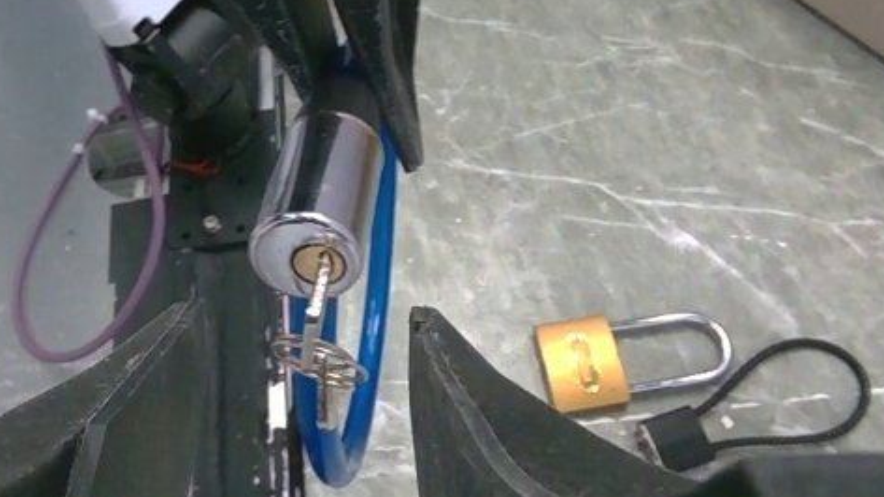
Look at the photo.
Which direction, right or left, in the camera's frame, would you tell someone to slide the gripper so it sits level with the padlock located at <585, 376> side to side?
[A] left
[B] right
B
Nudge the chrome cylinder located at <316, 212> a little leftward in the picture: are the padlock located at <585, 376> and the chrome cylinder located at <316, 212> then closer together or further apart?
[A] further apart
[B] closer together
A
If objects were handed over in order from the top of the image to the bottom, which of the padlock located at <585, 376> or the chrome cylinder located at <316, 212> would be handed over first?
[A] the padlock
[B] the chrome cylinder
B
